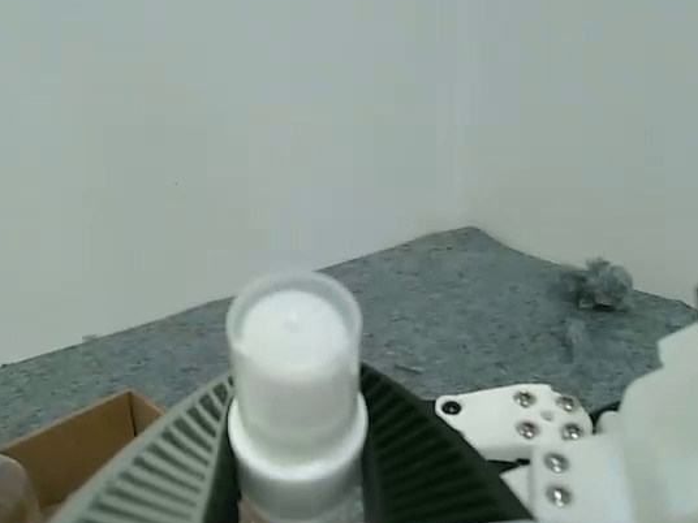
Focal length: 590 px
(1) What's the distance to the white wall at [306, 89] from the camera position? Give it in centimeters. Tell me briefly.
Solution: Roughly 62.6 cm.
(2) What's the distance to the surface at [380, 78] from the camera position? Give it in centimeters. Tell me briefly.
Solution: Roughly 69.4 cm.
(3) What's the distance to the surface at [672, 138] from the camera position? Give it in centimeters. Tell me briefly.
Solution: Roughly 65.2 cm.
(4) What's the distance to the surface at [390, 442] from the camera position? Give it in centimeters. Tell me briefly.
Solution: Roughly 10.4 cm.
